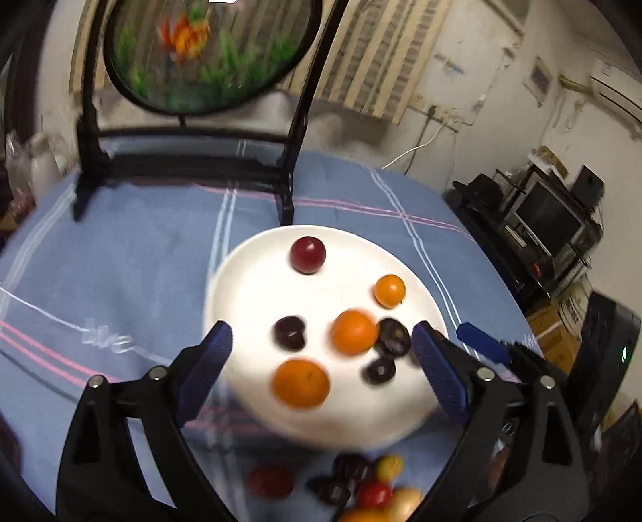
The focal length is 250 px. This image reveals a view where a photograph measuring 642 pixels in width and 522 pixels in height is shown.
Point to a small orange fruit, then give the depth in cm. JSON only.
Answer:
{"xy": [389, 290], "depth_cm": 27.3}

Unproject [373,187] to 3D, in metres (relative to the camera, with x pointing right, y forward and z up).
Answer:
(0.110, 0.499, 0.142)

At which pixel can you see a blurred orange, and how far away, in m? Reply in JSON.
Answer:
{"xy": [353, 331], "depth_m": 0.211}

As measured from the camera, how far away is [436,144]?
41.39 inches

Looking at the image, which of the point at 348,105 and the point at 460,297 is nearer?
the point at 460,297

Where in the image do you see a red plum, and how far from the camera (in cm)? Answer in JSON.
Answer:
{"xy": [307, 255], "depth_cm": 27.0}

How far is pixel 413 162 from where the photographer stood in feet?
3.63

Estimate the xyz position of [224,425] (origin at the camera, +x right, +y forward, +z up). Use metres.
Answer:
(-0.076, 0.151, -0.135)

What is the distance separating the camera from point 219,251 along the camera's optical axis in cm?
27.8

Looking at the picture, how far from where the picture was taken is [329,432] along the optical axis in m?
0.16

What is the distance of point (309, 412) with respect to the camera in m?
0.17

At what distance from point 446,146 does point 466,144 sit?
0.14 m

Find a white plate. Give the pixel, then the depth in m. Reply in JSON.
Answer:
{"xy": [248, 289], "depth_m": 0.243}

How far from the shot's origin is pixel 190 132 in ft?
0.92

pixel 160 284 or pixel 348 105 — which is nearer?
pixel 160 284

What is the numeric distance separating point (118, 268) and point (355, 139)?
1.02m

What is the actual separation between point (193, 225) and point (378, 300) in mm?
254

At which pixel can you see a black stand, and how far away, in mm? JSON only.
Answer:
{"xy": [194, 169], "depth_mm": 322}

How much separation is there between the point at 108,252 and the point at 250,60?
29.8 cm

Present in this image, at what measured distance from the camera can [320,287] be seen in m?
0.28

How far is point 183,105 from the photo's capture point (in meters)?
0.25

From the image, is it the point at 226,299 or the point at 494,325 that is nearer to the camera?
the point at 226,299
